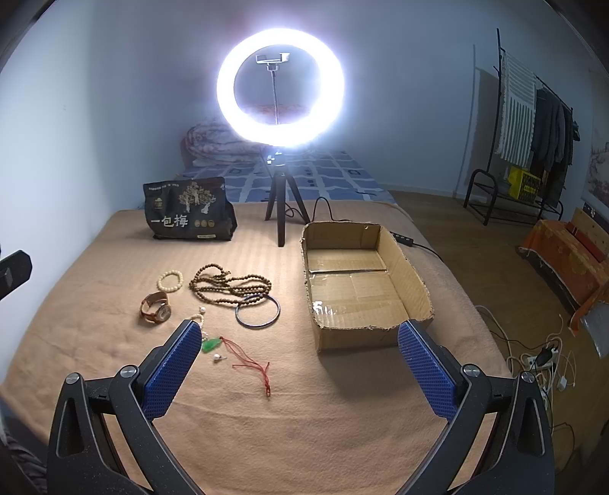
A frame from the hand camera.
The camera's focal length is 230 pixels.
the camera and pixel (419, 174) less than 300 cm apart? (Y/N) Y
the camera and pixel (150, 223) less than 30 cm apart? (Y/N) N
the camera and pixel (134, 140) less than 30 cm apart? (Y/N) N
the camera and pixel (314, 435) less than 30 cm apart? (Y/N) Y
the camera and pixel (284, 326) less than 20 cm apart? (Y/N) N
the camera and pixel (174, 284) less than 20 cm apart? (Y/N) N
